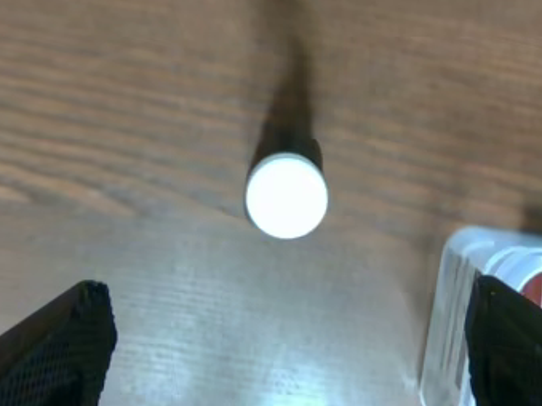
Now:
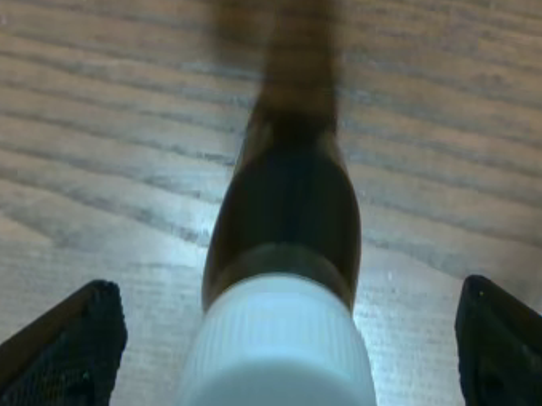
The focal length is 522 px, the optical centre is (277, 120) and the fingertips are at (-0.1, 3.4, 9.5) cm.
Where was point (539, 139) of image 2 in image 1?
[430, 146]
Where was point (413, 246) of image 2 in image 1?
[361, 215]
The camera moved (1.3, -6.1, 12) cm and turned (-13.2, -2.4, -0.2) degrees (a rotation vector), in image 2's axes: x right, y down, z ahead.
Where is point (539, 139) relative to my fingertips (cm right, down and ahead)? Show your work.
Same point in image 1: (430, 146)
Lens distortion: small
Without the rotation = (430, 146) rotated by (13.2, 2.4, 0.2) degrees = (457, 25)
Disparity in y = 25 - 139 = -114 px
Pixels from centre = 25 - 120 = -95 px
Depth = (focal length * move down - pixels from centre * move ahead) / disparity = (522 * (-6.1) - (-95) * 12) / (-114) = (-3184.2 - (-1140)) / (-114) = -2044.2 / (-114) = 17.9 cm
Right of the camera = (x - centre x) * depth / focal length = (539 - 277) * 17.9 / 522 = 9.0 cm
Down from the camera = (y - centre y) * depth / focal length = (139 - 120) * 17.9 / 522 = 0.7 cm
From the fingertips = (right, down, depth) - fingertips = (9.0, 0.7, 17.9) - (-0.1, 3.4, 9.5) = (9.1, -2.7, 8.4) cm
Is that point where the fingertips would close? no
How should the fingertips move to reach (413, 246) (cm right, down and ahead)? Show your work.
Same point in image 1: (361, 215)
Lens distortion: small
Without the rotation = (361, 215) rotated by (13.2, 2.4, 0.2) degrees = (382, 94)
Disparity in y = 94 - 246 = -152 px
Pixels from centre = 94 - 120 = -26 px
Depth = (focal length * move down - pixels from centre * move ahead) / disparity = (522 * (-6.1) - (-26) * 12) / (-152) = (-3184.2 - (-312)) / (-152) = -2872.2 / (-152) = 18.9 cm
Right of the camera = (x - centre x) * depth / focal length = (413 - 277) * 18.9 / 522 = 4.9 cm
Down from the camera = (y - centre y) * depth / focal length = (246 - 120) * 18.9 / 522 = 4.6 cm
From the fingertips = (right, down, depth) - fingertips = (4.9, 4.6, 18.9) - (-0.1, 3.4, 9.5) = (5.0, 1.2, 9.4) cm
Is that point where the fingertips would close? no
